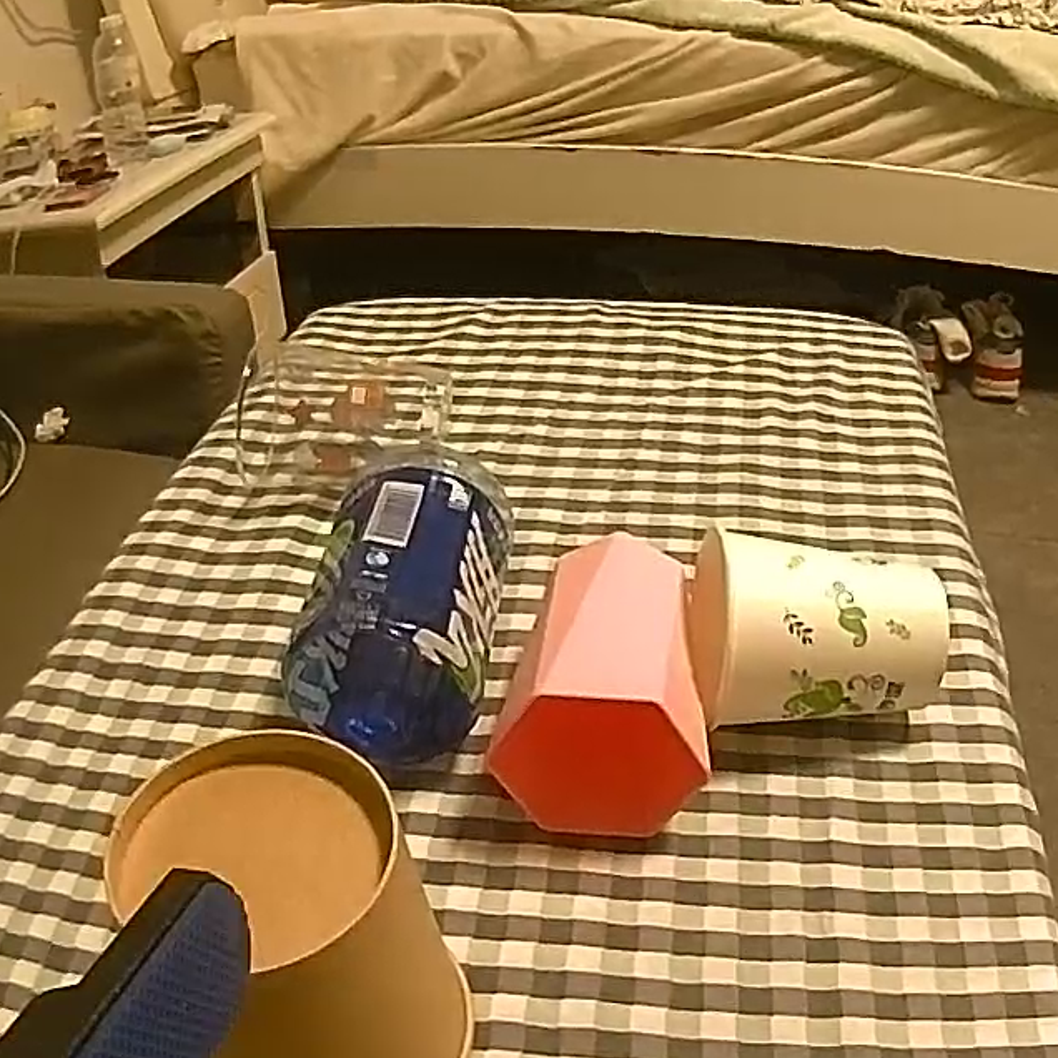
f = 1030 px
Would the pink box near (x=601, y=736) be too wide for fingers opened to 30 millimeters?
yes
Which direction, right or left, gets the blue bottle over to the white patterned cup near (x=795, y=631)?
right
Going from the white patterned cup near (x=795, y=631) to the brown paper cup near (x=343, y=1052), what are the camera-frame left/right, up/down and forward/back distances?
118 millimeters left, 97 millimeters down and 114 millimeters back
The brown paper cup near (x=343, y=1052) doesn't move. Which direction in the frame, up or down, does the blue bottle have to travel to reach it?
down
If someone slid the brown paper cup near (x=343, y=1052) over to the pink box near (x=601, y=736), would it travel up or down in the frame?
up
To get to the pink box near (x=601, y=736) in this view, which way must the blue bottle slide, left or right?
right
